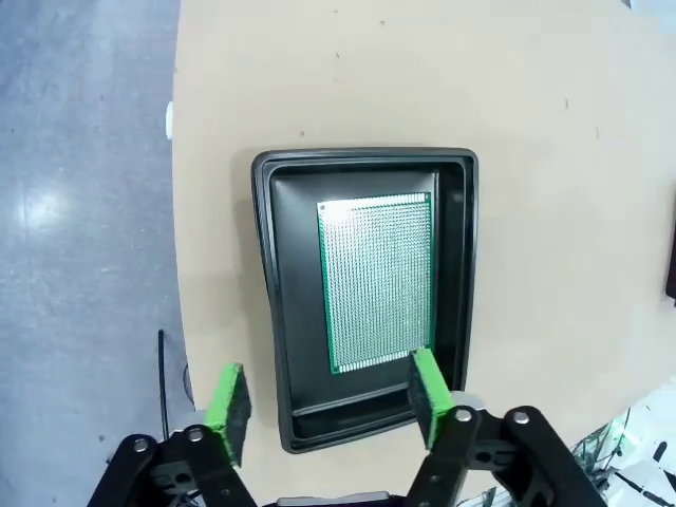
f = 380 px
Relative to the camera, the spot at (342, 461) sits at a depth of 0.281 meters.
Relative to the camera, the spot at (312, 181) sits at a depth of 0.224 meters.
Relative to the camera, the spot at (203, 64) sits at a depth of 0.190 meters.
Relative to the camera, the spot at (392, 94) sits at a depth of 0.230 meters.
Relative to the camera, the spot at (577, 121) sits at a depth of 0.290 meters.
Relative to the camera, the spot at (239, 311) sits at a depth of 0.229 meters.
